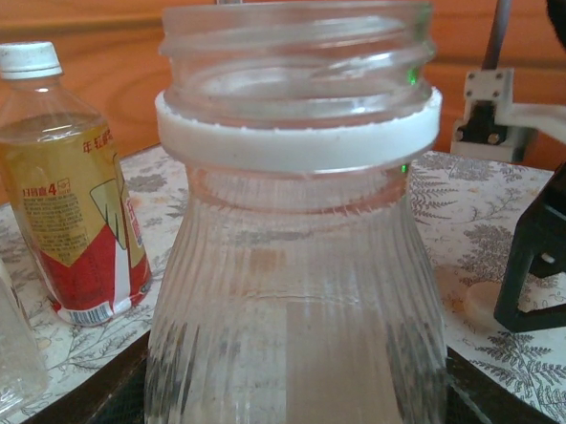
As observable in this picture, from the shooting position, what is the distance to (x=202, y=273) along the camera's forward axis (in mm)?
67

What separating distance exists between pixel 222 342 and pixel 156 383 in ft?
0.06

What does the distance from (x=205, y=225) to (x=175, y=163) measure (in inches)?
19.27

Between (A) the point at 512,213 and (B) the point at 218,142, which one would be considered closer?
(B) the point at 218,142

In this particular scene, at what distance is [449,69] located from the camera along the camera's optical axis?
0.53 meters

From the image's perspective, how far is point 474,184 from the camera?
1.489 feet

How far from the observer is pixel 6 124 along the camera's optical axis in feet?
0.67

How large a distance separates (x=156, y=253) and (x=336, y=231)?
1.005 ft

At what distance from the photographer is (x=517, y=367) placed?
0.751ft

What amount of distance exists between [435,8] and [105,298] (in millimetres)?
543

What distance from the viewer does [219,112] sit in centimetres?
6.1

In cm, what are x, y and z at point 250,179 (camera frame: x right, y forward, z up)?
(-0.5, 6.3, 0.6)

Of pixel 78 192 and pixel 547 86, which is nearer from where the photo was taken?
pixel 78 192

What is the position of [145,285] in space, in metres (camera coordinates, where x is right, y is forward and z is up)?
(-0.105, 0.284, -0.056)

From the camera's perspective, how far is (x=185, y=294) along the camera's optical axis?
67 mm

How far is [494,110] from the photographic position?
0.20 m

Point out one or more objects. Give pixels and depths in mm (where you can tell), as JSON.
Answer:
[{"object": "clear ribbed bottle", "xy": [293, 268]}, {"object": "white cap", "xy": [27, 58], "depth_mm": 195}, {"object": "amber bottle", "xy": [64, 221], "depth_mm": 221}]

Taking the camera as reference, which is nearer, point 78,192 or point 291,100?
point 291,100
